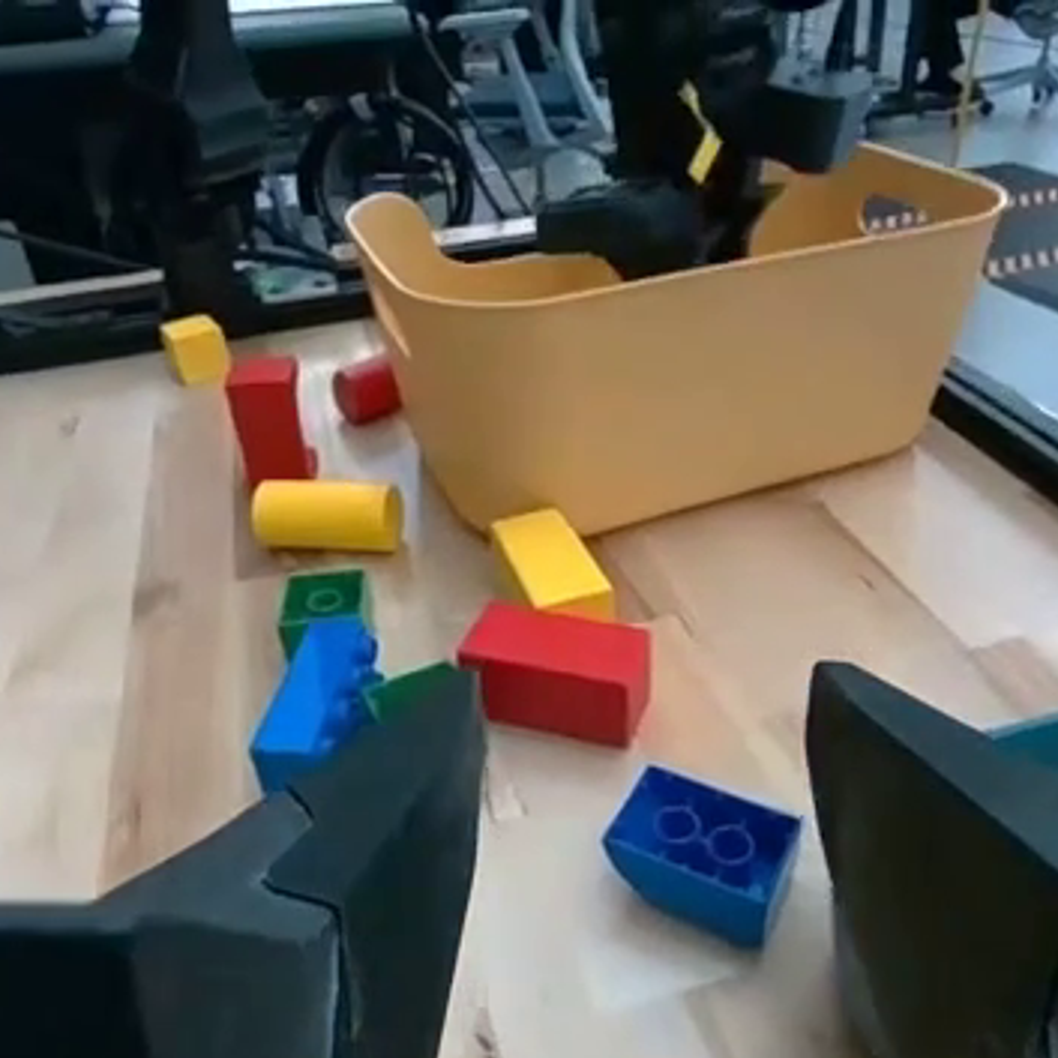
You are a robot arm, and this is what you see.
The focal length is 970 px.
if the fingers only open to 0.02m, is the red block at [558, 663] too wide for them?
yes

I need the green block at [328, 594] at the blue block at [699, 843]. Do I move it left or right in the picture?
right

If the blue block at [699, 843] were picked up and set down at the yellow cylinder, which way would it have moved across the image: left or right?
left

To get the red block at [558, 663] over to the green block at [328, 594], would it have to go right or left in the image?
left

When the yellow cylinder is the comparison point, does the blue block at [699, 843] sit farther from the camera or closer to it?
closer

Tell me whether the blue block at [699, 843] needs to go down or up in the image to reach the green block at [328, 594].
up

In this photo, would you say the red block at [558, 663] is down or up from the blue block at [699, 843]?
up

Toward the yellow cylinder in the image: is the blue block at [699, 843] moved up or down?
up

